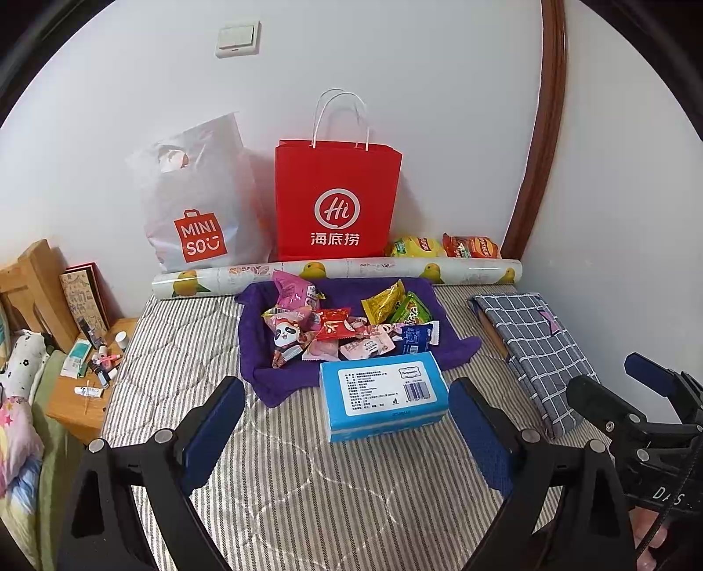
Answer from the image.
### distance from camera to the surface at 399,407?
The camera is 11.5 in from the surface at 399,407.

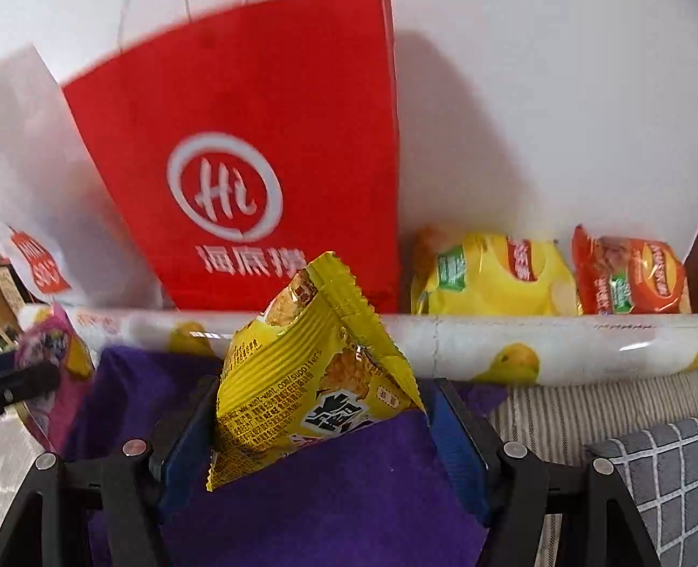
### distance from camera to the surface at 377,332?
The camera is 3.3 in from the surface at 377,332.

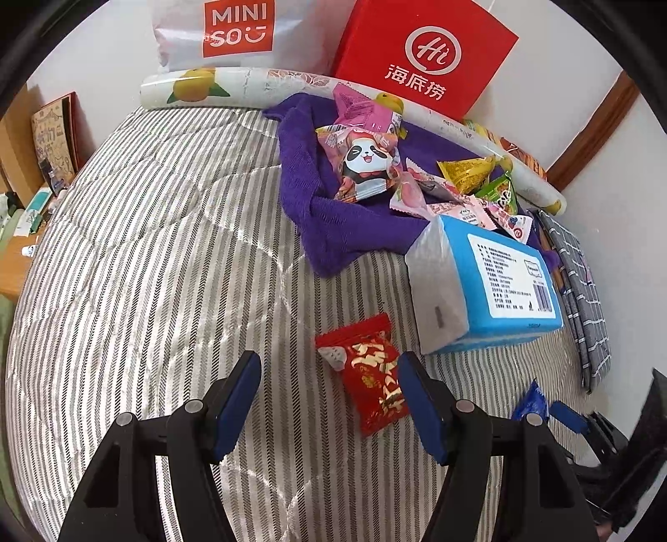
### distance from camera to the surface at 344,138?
The camera is 7.8 in from the surface at 344,138.

